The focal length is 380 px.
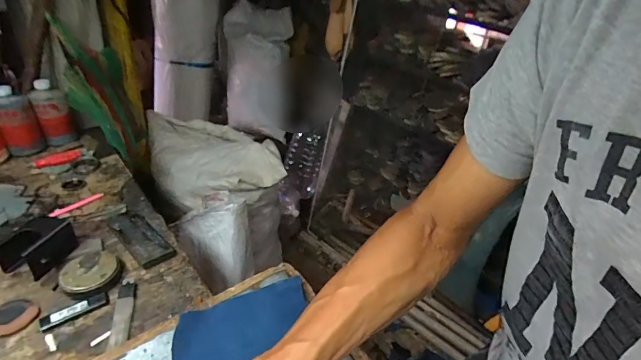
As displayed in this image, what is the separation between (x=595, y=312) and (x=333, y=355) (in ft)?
0.665

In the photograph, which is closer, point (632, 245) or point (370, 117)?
point (632, 245)

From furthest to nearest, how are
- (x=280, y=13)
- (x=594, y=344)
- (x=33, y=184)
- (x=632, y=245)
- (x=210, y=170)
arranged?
1. (x=280, y=13)
2. (x=210, y=170)
3. (x=33, y=184)
4. (x=594, y=344)
5. (x=632, y=245)

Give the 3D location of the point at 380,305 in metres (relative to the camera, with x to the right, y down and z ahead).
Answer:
(0.057, 0.118, 0.354)

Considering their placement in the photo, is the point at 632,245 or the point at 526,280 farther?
the point at 526,280

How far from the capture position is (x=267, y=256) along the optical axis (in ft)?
4.676

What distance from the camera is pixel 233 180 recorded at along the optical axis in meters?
1.128

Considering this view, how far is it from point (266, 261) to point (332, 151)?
66.1cm

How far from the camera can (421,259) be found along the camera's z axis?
0.367m

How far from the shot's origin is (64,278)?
1.768 feet

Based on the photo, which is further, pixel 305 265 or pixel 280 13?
pixel 280 13

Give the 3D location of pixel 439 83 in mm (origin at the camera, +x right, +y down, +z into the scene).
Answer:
(490, -398, 1550)

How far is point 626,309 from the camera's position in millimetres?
222

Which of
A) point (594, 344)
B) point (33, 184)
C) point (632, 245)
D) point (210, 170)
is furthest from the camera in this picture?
point (210, 170)

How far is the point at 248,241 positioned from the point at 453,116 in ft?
3.071

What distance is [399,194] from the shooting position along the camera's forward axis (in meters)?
1.750

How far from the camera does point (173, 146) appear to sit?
1.248m

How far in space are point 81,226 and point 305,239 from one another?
131.8 centimetres

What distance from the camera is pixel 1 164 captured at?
2.736ft

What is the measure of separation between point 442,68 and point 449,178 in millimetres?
1206

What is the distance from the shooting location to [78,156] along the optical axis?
2.815ft

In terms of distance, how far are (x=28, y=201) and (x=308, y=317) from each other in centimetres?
69.7

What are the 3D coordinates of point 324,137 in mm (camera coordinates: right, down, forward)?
(20, -201, 1792)
